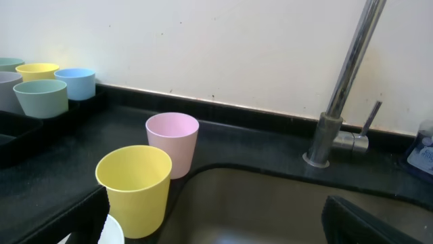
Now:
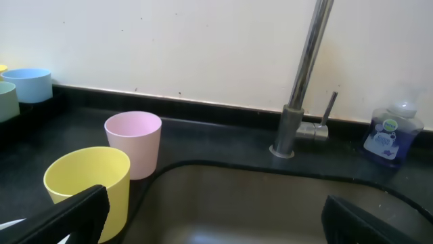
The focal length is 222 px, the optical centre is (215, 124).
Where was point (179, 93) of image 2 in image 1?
[212, 96]
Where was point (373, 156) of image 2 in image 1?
[418, 172]
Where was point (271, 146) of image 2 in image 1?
[305, 154]
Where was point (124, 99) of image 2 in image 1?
[160, 99]
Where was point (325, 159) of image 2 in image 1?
[362, 171]
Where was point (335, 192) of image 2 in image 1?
[372, 208]
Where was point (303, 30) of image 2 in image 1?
[345, 35]
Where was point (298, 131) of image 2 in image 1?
[335, 141]
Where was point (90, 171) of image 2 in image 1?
[133, 168]
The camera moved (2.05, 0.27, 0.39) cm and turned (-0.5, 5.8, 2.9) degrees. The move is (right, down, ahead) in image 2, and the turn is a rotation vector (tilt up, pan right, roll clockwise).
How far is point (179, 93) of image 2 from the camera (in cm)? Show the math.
Match in image 1: (212, 96)
Lens distortion: small
Without the rotation = (212, 96) rotated by (0.5, -5.8, -2.9) degrees = (188, 95)
Disparity in x = 188 − 179 = 9 px, too small to triangulate
Depth ≈ 50.9 cm
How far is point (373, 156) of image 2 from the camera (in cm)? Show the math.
Match in image 1: (418, 172)
Lens distortion: small
Without the rotation = (418, 172) rotated by (0.5, -5.8, -2.9) degrees = (382, 157)
Disparity in x = 382 − 373 = 9 px, too small to triangulate
Depth ≈ 45.4 cm
